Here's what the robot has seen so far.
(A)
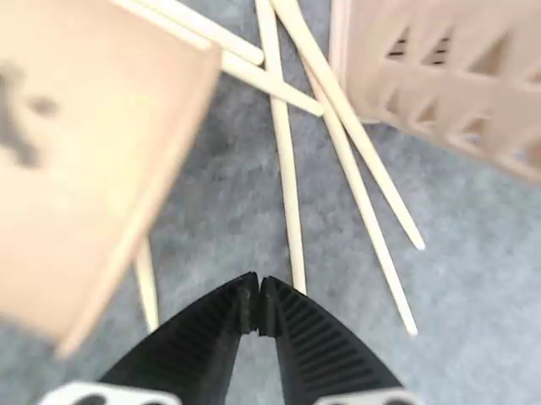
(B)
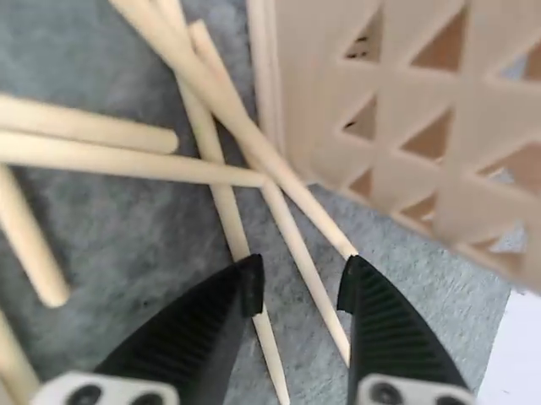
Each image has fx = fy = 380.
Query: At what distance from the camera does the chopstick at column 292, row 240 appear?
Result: 14.4 centimetres
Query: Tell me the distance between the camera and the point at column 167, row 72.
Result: 9.5 centimetres
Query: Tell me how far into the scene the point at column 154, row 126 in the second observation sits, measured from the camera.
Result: 9.7 centimetres
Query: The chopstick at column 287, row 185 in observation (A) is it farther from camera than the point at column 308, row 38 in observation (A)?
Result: yes
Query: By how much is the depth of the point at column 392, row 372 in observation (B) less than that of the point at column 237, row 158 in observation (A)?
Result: 7.7 centimetres
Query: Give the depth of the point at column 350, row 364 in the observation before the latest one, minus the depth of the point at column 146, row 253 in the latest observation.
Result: -2.2 centimetres
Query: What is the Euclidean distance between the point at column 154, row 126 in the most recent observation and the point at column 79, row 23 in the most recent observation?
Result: 2.7 centimetres
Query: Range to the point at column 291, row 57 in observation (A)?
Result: 14.7 centimetres
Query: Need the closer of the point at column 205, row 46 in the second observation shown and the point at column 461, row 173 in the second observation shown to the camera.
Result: the point at column 461, row 173 in the second observation shown
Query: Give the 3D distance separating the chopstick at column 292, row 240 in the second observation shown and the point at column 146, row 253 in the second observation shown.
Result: 5.6 centimetres
